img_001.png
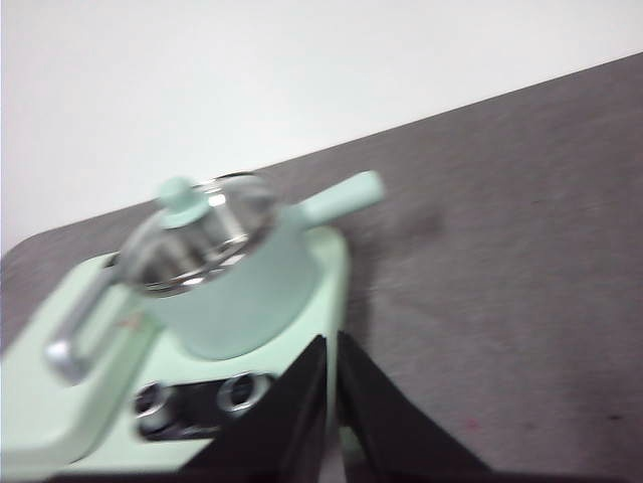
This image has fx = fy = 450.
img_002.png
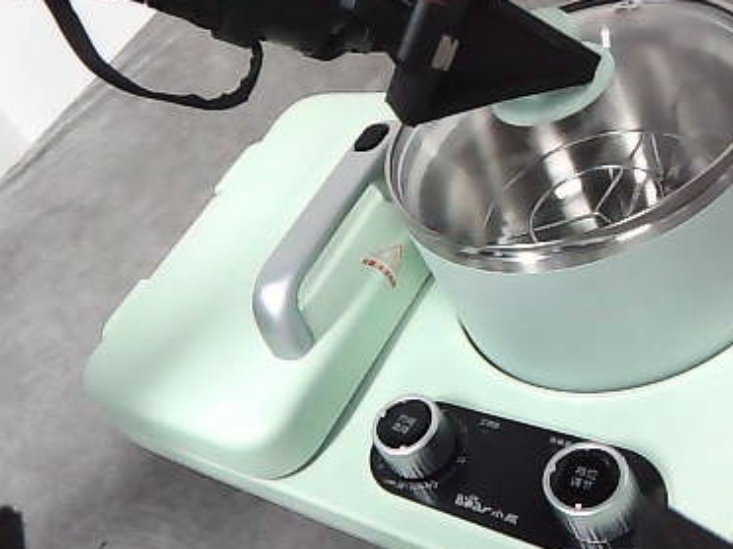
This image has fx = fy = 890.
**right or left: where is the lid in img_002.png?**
Right

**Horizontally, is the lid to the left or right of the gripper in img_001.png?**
Left

